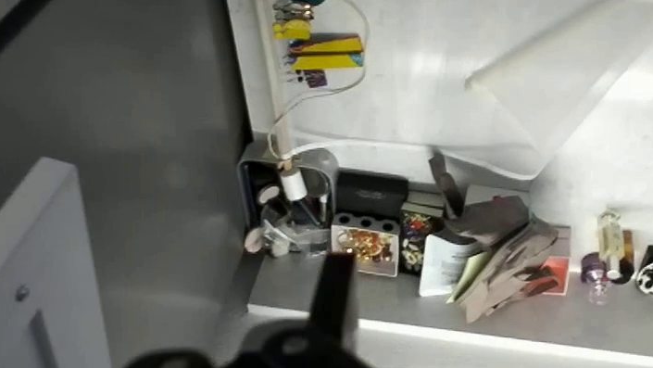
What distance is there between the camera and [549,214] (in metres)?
1.034

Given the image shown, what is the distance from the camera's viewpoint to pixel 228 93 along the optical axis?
1010 mm

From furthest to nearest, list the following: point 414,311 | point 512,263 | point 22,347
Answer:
point 414,311, point 512,263, point 22,347

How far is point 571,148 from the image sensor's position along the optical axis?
36.89 inches

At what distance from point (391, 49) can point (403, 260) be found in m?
0.377

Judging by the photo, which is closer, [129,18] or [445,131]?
[129,18]

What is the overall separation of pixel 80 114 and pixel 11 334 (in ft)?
1.070

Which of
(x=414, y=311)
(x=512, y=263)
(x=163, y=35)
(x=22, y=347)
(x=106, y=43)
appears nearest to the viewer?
(x=22, y=347)

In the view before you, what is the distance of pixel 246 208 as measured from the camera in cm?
111.7

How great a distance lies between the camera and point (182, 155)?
879mm

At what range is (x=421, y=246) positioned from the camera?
41.78 inches

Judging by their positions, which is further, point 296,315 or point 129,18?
point 296,315

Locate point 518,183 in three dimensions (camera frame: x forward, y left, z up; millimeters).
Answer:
(998, -289, 2)

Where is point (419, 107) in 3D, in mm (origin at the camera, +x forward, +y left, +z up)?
(952, -132, 108)

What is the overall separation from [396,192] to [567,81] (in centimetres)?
30.7

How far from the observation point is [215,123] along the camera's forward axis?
0.978 meters

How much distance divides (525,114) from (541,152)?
2.79 inches

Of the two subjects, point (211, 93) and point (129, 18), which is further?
point (211, 93)

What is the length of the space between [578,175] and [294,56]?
443mm

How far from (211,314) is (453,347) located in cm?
38.2

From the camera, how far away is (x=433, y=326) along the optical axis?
42.23 inches

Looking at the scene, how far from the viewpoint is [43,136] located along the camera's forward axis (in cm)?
59.6

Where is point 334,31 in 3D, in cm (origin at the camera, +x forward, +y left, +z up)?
(90.2, -1.3, 20.0)
